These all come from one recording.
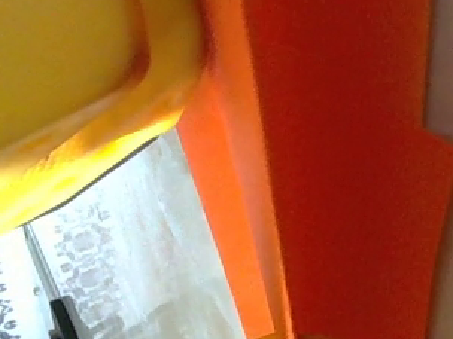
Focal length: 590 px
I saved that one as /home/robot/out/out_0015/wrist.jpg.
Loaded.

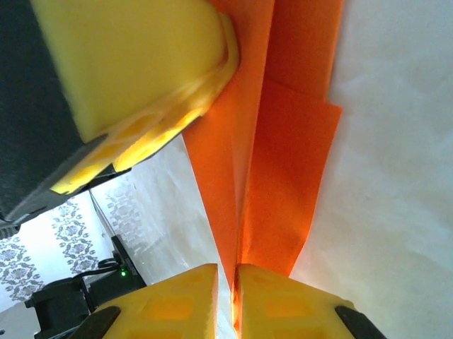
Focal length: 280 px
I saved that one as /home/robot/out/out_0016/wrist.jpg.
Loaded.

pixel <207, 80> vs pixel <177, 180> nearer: Pixel <207, 80>.
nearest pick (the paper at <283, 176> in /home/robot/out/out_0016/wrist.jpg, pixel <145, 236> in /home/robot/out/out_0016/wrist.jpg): The paper at <283, 176> in /home/robot/out/out_0016/wrist.jpg.
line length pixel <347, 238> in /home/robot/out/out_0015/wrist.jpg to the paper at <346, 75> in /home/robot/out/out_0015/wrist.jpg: 0.025 metres.
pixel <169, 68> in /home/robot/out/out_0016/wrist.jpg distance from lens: 0.061 metres.
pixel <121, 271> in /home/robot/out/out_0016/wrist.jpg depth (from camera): 0.445 metres.
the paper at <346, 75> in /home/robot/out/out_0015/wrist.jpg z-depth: 0.081 metres.
